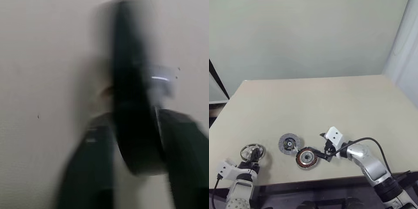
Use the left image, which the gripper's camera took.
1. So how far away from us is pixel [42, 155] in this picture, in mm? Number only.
108
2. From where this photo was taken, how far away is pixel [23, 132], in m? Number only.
0.107
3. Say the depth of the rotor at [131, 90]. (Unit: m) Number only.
0.095
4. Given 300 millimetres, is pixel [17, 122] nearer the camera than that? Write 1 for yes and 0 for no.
1
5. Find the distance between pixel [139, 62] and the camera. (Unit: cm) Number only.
9.9
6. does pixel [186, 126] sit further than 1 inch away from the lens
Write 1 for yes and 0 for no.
1
